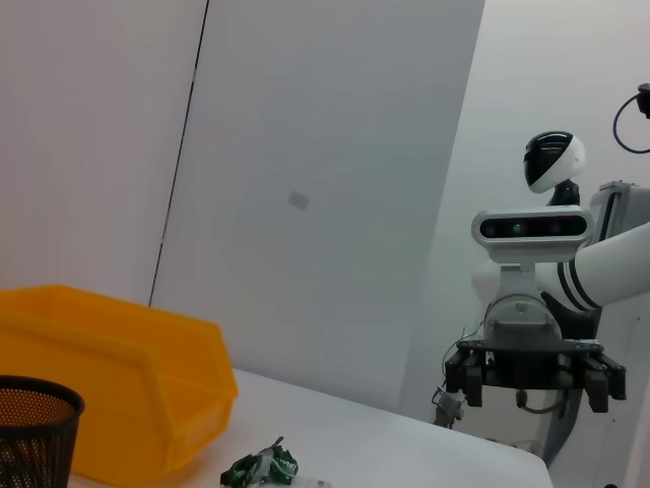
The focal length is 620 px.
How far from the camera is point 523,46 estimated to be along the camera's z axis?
7.873 ft

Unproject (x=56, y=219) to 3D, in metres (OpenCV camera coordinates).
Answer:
(-0.296, -0.031, 0.705)

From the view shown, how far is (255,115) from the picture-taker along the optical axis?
931 mm

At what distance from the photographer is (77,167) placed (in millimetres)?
723

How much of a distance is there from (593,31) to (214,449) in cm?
231.2

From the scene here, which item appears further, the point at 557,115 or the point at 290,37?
the point at 557,115

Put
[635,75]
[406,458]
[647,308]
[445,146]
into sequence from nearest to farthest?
1. [406,458]
2. [445,146]
3. [647,308]
4. [635,75]

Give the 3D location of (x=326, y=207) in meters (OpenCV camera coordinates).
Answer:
(0.012, -0.057, 0.911)

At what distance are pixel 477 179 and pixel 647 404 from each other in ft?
3.29

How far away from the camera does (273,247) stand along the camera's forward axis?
36.55 inches

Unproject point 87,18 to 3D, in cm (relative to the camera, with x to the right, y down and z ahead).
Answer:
(-25.4, -25.1, 68.9)

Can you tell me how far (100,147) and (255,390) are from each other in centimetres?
36.6

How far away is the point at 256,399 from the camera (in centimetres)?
79.2

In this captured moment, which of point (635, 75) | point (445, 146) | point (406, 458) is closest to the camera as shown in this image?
point (406, 458)

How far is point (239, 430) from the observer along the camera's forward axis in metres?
0.68

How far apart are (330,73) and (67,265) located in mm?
450

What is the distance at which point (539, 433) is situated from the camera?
2.11m

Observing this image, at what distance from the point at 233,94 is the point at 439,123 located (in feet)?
1.02

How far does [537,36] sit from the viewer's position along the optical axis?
2389 millimetres

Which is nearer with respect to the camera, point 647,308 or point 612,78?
point 647,308

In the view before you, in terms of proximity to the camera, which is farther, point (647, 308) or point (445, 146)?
point (647, 308)

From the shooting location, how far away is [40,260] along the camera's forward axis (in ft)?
2.27

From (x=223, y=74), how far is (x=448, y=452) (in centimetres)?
61.8
